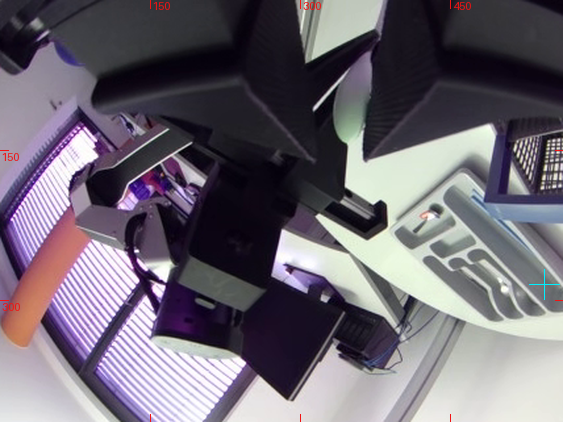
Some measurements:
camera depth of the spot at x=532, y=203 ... 13 cm
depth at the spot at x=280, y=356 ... 121 cm
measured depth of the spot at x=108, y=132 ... 210 cm
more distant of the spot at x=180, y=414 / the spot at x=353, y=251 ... The spot at x=180, y=414
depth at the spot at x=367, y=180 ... 59 cm
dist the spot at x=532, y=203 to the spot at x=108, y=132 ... 261 cm
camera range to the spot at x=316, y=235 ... 116 cm
